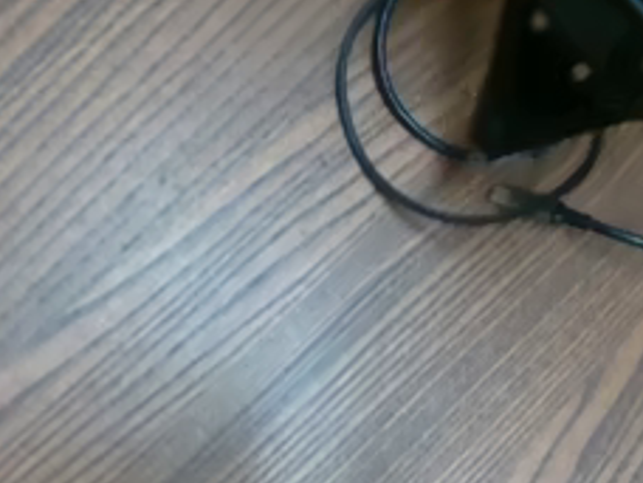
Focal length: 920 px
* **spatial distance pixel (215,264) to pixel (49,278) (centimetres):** 6.3
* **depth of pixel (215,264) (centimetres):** 36.7
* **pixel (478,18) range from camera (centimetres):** 40.3
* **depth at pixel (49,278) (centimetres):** 35.7
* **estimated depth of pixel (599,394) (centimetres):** 37.7
